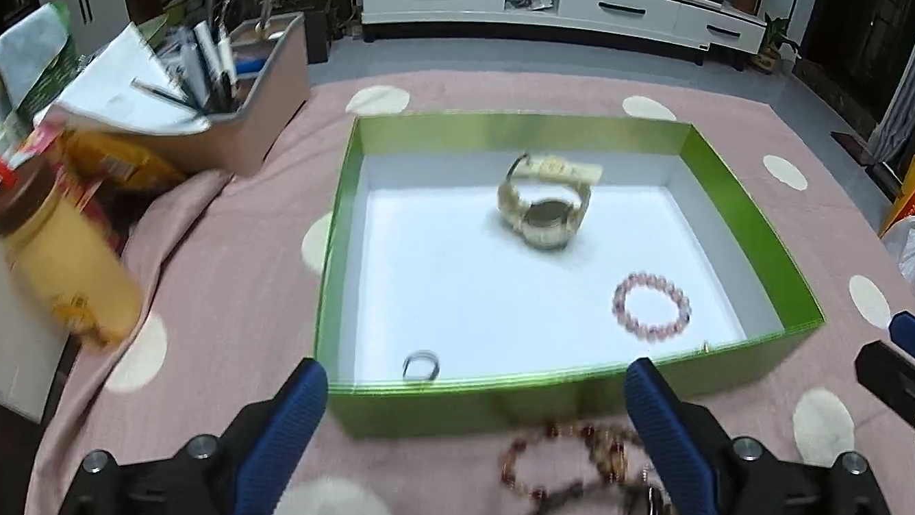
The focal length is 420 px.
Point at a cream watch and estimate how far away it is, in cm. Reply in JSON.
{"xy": [548, 222], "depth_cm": 29.9}
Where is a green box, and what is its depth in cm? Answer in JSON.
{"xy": [491, 401], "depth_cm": 17.2}
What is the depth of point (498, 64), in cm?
155.2
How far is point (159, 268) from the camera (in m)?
0.259
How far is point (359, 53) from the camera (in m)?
1.587
